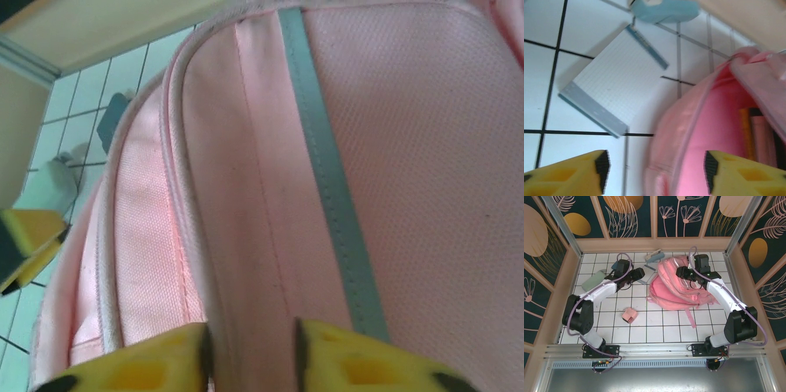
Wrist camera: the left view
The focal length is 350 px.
fingertips to the grey strip at 327,183, full move in tool frame pls
A rough figure will do.
=> Right: 2 cm, then up: 3 cm, then forward: 4 cm
side-to-side offset of the pink bag at 421,174 from fingertips
A rough figure will do.
=> Right: 6 cm
How far away along the pointing direction is the pink bag at 421,174 from the gripper fingertips? A rough figure will do.
=> About 4 cm
